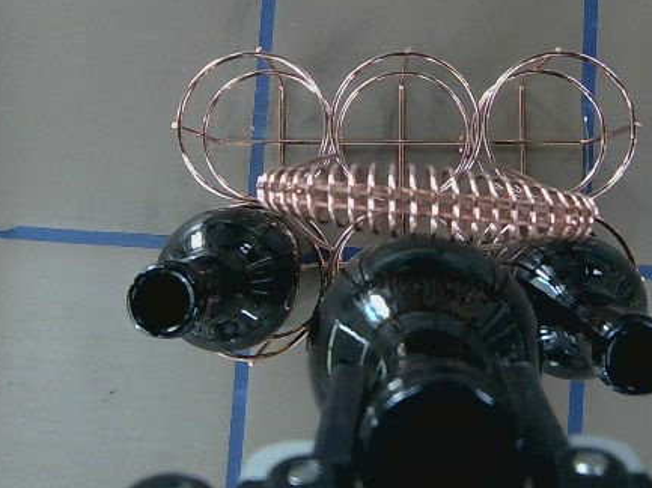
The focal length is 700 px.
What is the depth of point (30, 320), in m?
0.51
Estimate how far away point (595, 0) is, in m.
0.51
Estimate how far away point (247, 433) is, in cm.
49.8
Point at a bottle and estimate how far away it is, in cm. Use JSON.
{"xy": [219, 289], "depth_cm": 27.6}
